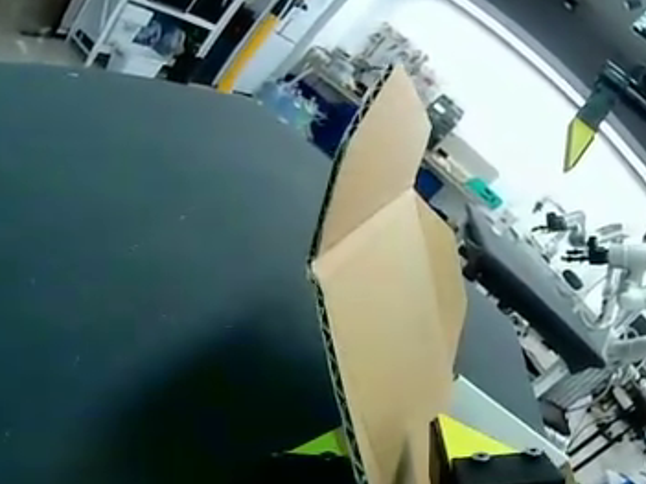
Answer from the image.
**Question:** Pick the farther one: the surface at (438, 126) or the surface at (597, 100).
**Answer:** surface at (438, 126)

**Question:** What is the distance between the camera and the surface at (521, 103)? (Unit: metres)
**Answer:** 4.05

**Question:** Is the surface at (519, 120) nearer to the camera than the surface at (155, 424), or the other way round?
**Answer:** surface at (155, 424)

**Question:** The surface at (297, 45) is how far from the camera? (Unit: metres)
**Answer:** 4.18

**Question:** What's the z-distance of the surface at (497, 24) from the camera? (Unit: metres)
**Answer:** 3.82

**Question:** What's the straight distance from the surface at (597, 100) over to the surface at (521, 103)? (Unit: metres)
**Answer:** 4.66

**Question:** Measure how far the surface at (438, 126) and the surface at (519, 120) are from each other. (Unit: metres)
**Answer:** 1.07

